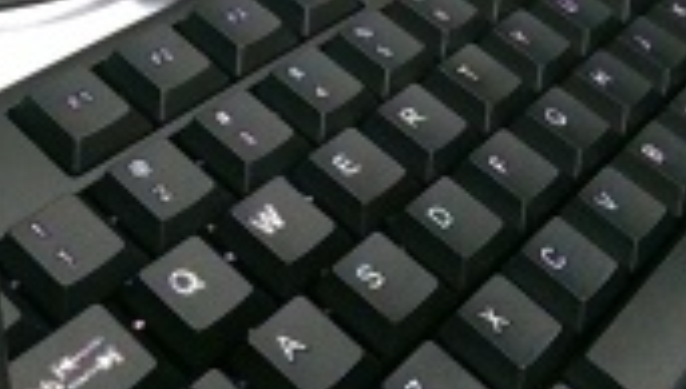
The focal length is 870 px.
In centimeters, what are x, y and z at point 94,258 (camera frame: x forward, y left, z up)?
(13.5, 3.8, -1.0)

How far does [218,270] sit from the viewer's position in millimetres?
138

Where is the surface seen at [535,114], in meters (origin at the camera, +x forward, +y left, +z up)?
(0.174, -0.038, 0.016)

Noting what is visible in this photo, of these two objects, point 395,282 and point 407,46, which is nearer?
point 395,282

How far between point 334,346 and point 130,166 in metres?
0.046

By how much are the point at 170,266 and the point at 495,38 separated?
3.55 inches

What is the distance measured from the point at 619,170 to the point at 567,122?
0.046ft

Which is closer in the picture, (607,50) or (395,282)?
(395,282)

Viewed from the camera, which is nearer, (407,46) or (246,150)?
(246,150)

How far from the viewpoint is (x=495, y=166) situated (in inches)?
6.41

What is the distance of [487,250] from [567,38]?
0.221ft

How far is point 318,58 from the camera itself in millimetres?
172

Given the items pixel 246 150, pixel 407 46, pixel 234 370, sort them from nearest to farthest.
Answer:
pixel 234 370 → pixel 246 150 → pixel 407 46

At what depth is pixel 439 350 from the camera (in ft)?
0.447

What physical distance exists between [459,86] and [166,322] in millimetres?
78

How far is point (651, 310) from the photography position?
0.150m

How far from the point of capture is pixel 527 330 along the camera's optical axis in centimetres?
14.2

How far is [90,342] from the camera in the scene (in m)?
0.126

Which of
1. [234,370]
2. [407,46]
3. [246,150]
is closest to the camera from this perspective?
[234,370]

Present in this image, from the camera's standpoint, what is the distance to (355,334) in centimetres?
14.1

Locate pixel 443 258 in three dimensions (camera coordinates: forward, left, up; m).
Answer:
(0.149, -0.017, -0.011)

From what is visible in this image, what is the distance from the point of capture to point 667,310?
5.94 inches
